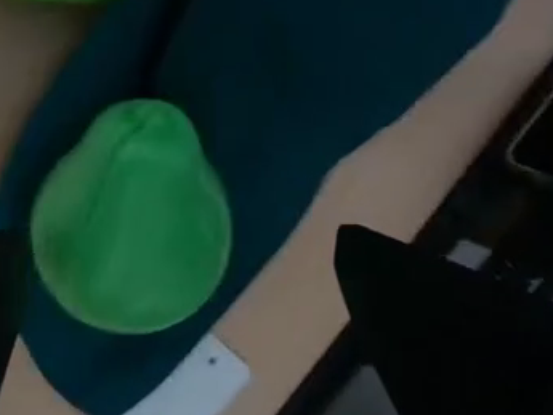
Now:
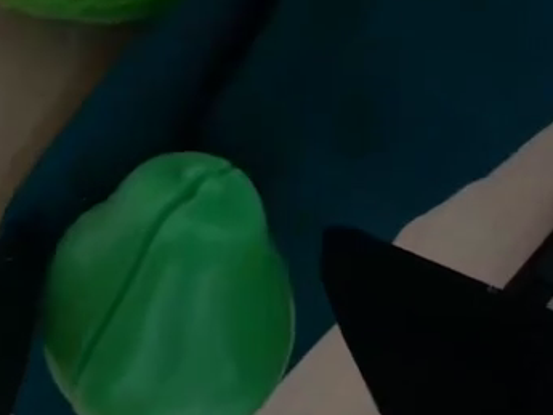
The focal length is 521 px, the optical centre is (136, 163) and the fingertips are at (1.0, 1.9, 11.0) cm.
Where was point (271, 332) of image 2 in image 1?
[211, 233]
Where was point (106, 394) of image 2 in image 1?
[89, 289]
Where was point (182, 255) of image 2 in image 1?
[137, 170]
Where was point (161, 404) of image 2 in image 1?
[129, 294]
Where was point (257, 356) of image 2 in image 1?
[199, 254]
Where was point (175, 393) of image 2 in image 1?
[139, 285]
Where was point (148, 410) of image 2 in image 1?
[121, 300]
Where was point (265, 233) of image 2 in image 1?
[201, 154]
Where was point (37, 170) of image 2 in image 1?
[26, 128]
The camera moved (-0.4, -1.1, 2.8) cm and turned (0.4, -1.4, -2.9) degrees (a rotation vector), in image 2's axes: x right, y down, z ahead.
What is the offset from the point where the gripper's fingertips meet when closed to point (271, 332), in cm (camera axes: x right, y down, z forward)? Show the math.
Match in image 1: (211, 233)
Lens distortion: small
Without the rotation = (211, 233) rotated by (-0.4, 1.4, 2.9) degrees = (220, 241)
Disparity in y = 241 − 332 = -91 px
Pixels from centre = 241 − 163 = 78 px
Depth = (focal length × move down − pixels from centre × move ahead) ÷ disparity = (521 × (-1.1) − 78 × 2.8) ÷ (-91) = (-573.1 − 218.4) ÷ (-91) = -791.5 ÷ (-91) = 8.7 cm
Right of the camera = (x − centre x) × depth ÷ focal length = (271 − 136) × 8.7 ÷ 521 = 2.3 cm
Down from the camera = (y − centre y) × depth ÷ focal length = (332 − 163) × 8.7 ÷ 521 = 2.8 cm
Offset = (right, down, depth) − fingertips = (2.3, 2.8, 8.7) − (1.0, 1.9, 11.0) = (1.3, 0.9, -2.3) cm
Between the fingers? yes
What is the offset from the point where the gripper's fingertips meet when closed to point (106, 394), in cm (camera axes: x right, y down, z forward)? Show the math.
Match in image 1: (89, 289)
Lens distortion: small
Without the rotation = (89, 289) rotated by (-0.4, 1.4, 2.9) degrees = (95, 290)
Disparity in y = 290 − 394 = -104 px
Pixels from centre = 290 − 163 = 127 px
Depth = (focal length × move down − pixels from centre × move ahead) ÷ disparity = (521 × (-1.1) − 127 × 2.8) ÷ (-104) = (-573.1 − 355.6) ÷ (-104) = -928.7 ÷ (-104) = 8.9 cm
Right of the camera = (x − centre x) × depth ÷ focal length = (106 − 136) × 8.9 ÷ 521 = -0.5 cm
Down from the camera = (y − centre y) × depth ÷ focal length = (394 − 163) × 8.9 ÷ 521 = 3.9 cm
Offset = (right, down, depth) − fingertips = (-0.5, 3.9, 8.9) − (1.0, 1.9, 11.0) = (-1.5, 2.0, -2.1) cm
Between the fingers? maybe
